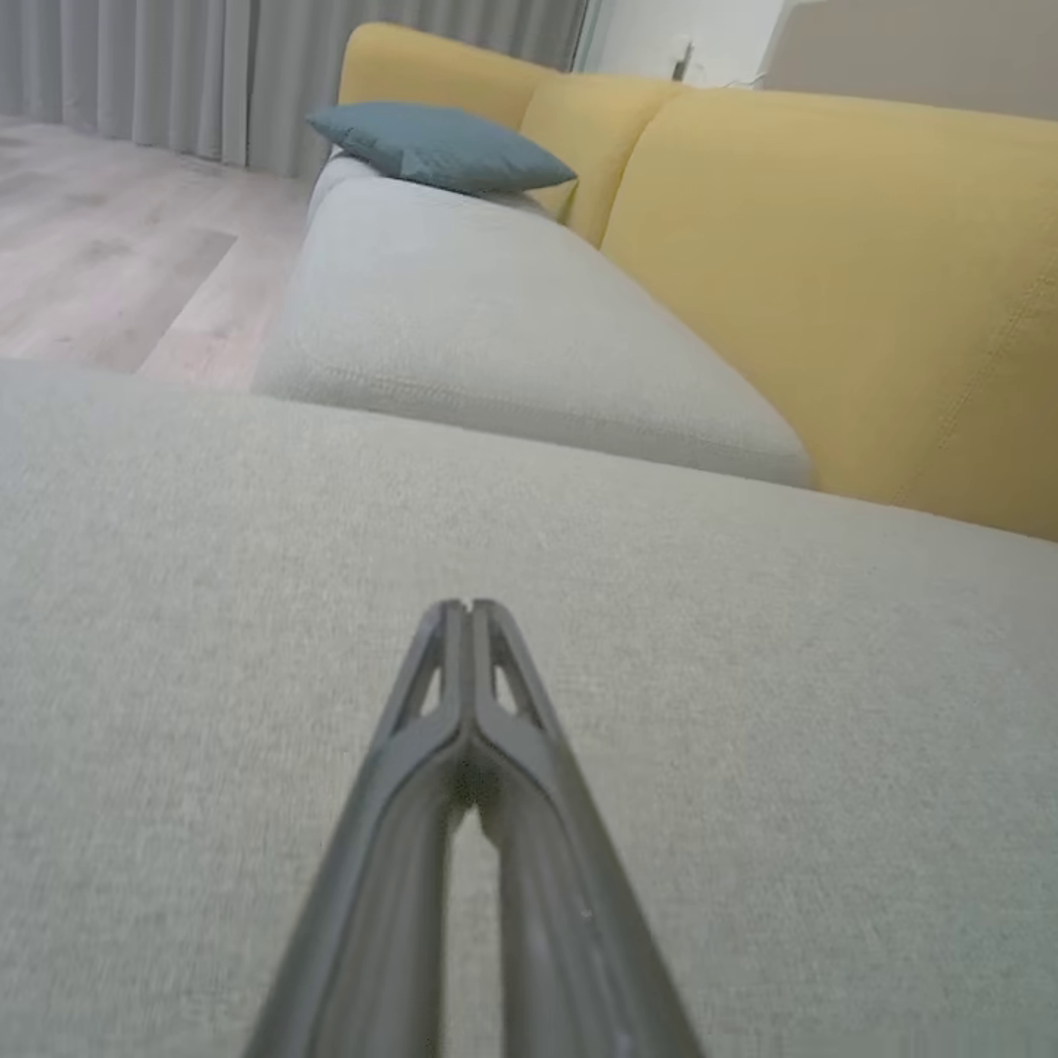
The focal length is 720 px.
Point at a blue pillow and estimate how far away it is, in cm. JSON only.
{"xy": [443, 144], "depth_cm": 155.4}
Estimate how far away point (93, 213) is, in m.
2.062
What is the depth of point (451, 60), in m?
2.452
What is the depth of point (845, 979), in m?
0.203
